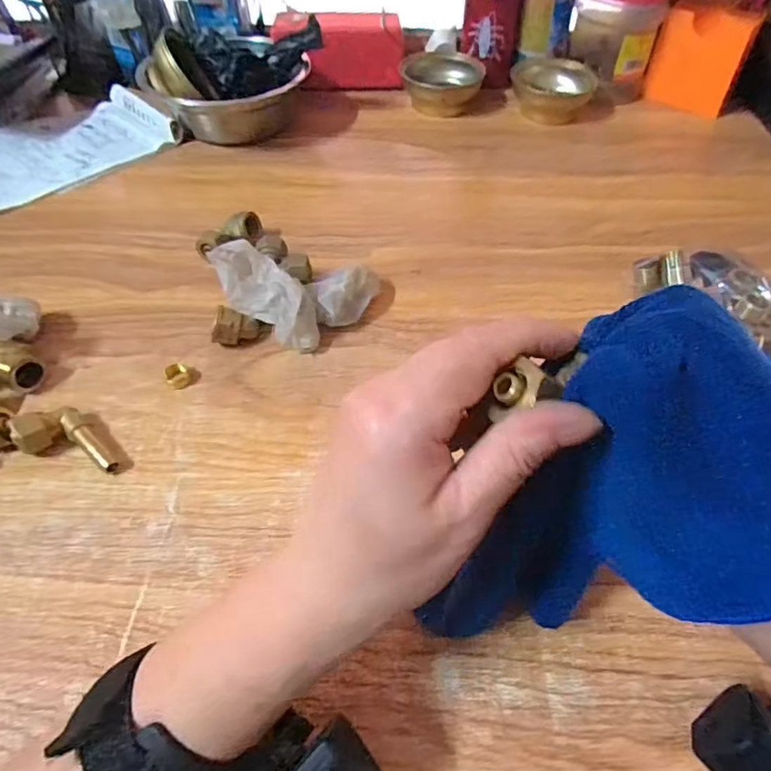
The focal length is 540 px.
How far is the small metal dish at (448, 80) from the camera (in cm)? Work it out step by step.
Edges: (400, 73), (485, 73)
Actual size ≈ 10.1 cm
Size in pixels = 485 - 400 = 85 px
Distance from the camera = focal length × actual size / size in pixels = 540 × 10.1 / 85 = 64.2 cm
